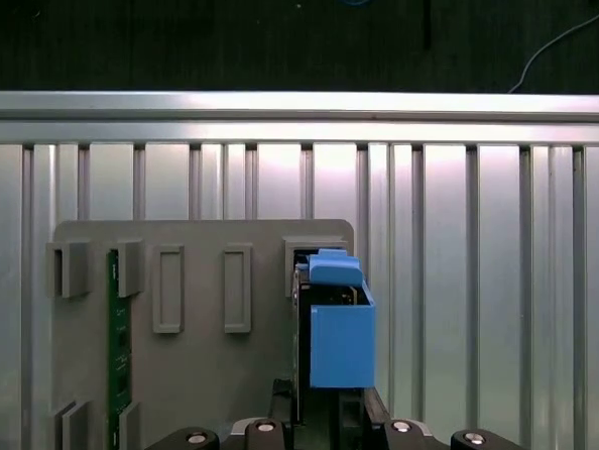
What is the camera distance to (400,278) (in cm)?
28.6

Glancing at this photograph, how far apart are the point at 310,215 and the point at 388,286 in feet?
0.25

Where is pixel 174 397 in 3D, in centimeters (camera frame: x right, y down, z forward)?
(-8.6, 11.9, 27.3)

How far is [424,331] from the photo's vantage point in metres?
0.28

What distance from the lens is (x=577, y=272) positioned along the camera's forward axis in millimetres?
289

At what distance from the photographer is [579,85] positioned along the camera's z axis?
113.2 centimetres

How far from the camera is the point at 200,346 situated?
0.27m

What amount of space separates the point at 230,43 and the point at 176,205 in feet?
3.11

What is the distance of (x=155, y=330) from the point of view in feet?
0.86

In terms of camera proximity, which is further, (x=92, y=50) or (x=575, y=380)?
(x=92, y=50)

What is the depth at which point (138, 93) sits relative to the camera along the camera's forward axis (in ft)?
0.93

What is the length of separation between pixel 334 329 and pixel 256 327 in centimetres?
16.4

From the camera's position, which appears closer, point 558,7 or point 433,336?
point 433,336

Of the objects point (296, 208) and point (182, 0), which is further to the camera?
point (182, 0)

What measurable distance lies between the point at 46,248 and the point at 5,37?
3.859 feet

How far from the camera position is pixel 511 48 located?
1126 mm

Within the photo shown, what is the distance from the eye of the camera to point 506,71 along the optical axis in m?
1.12

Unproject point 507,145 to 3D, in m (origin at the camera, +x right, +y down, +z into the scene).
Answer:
(0.151, -0.058, 0.289)

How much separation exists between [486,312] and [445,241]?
0.06m

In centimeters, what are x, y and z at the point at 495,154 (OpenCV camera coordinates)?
(14.2, -5.1, 28.9)

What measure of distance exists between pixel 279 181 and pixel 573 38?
1268 millimetres
